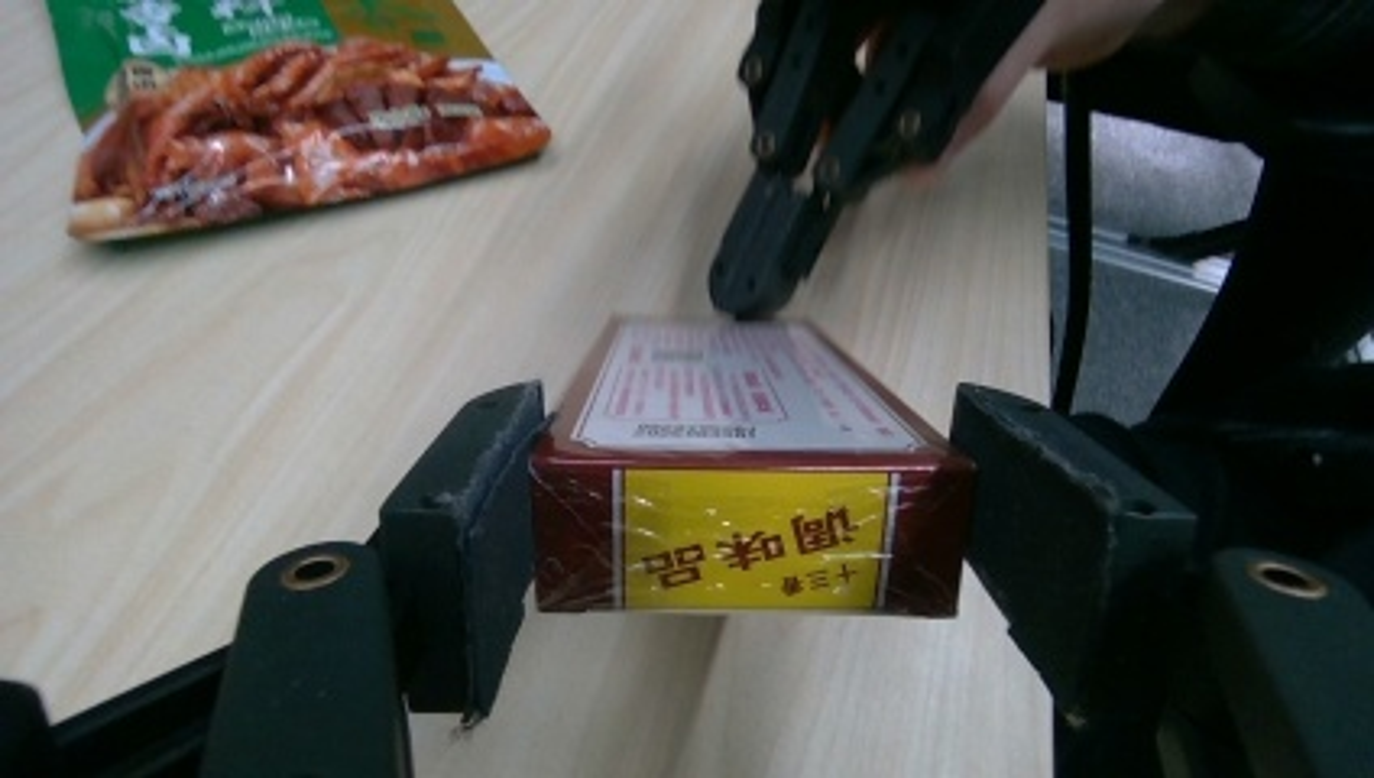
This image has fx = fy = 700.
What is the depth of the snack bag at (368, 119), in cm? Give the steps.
Real size ≈ 17.1 cm
Endpoints: (79, 119), (539, 119)
Size in the image = 539 − 79 = 460 px
Distance from the camera = focal length × real size ÷ size in the image = 700 × 17.1 ÷ 460 = 26.0 cm
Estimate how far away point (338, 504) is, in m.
0.18
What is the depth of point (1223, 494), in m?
0.30
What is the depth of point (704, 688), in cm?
16.4
